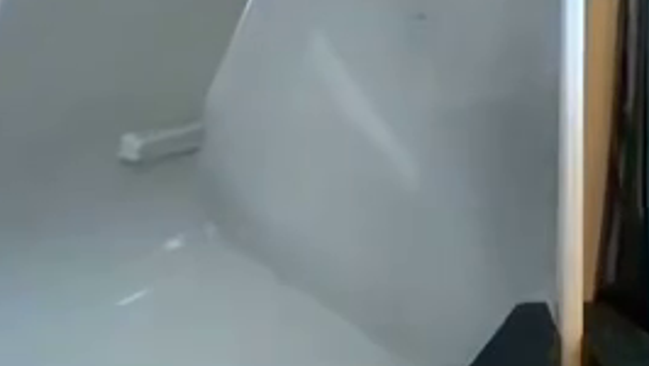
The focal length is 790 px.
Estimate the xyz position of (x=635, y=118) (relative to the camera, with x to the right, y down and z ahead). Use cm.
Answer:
(4.2, -0.9, 10.3)

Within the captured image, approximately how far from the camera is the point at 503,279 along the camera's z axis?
0.486ft

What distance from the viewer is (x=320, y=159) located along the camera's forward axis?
0.532ft

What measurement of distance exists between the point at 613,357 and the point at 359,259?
0.083 meters

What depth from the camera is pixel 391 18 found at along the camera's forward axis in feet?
0.495

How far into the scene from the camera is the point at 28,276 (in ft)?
0.462

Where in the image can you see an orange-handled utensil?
[596, 145]

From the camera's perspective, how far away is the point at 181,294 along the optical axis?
16.0cm

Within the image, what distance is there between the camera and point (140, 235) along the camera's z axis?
0.531ft

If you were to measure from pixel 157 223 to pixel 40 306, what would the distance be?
3.1 cm

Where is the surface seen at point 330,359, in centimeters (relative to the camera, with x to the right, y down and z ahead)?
(0.2, 3.5, 15.8)

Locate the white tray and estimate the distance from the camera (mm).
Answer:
(45,242), 145 mm

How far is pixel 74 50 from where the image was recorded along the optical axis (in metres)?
0.136

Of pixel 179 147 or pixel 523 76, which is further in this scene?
pixel 179 147

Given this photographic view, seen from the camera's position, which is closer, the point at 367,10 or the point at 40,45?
the point at 40,45

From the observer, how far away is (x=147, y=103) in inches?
6.19

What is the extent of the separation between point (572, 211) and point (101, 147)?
8.7 centimetres

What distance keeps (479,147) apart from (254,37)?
5.0 centimetres
